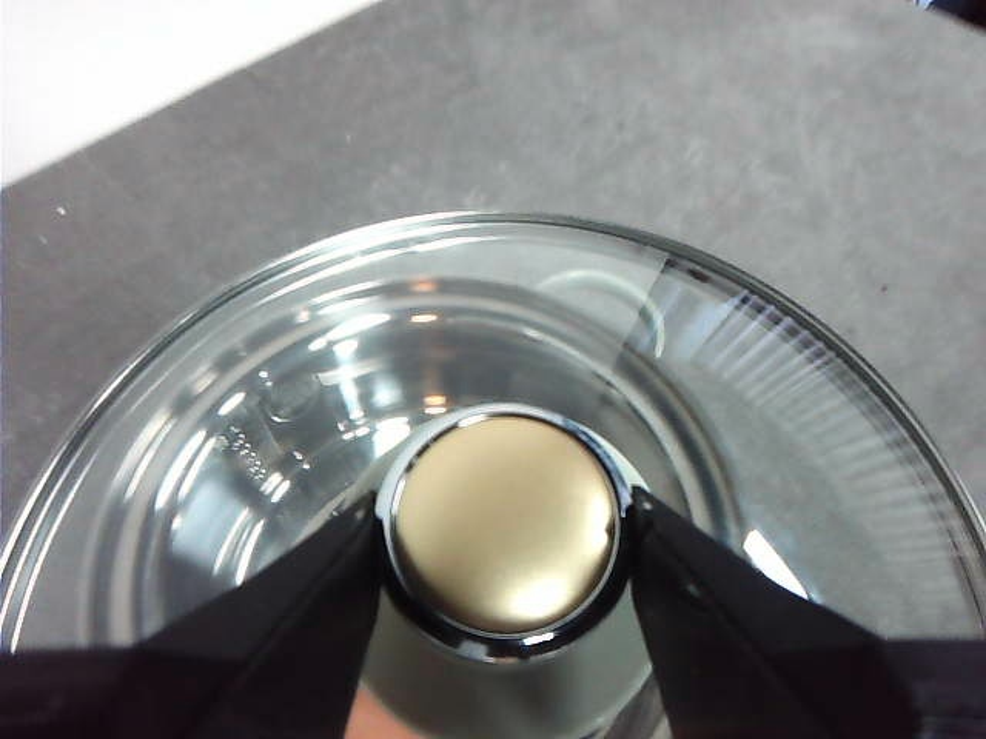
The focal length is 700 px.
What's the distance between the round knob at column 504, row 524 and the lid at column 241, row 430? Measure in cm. approximately 11.3cm
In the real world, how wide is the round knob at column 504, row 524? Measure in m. approximately 0.036m
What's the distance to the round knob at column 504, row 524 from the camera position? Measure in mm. approximately 113mm
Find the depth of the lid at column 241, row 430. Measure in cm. approximately 19.8cm
